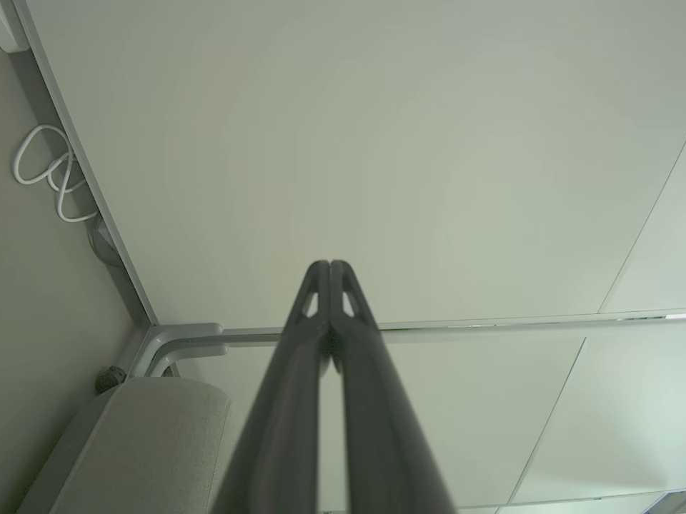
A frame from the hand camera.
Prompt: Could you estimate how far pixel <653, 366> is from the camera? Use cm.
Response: 100.5cm

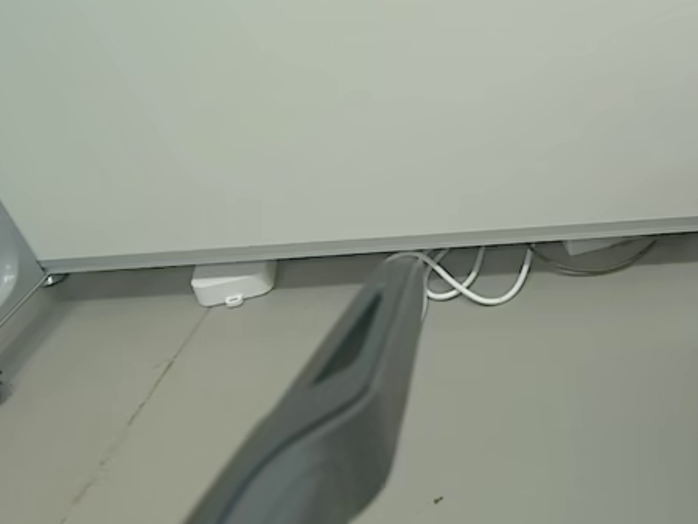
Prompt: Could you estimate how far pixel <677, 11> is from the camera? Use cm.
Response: 64.6cm

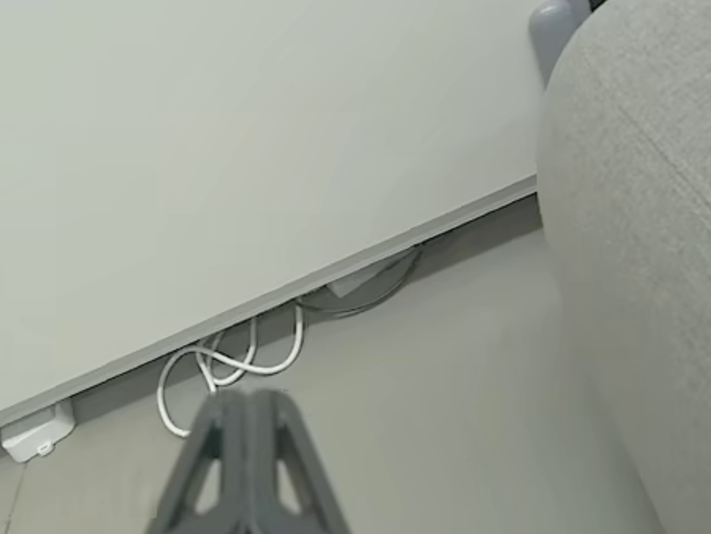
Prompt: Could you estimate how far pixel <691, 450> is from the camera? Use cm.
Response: 31.5cm

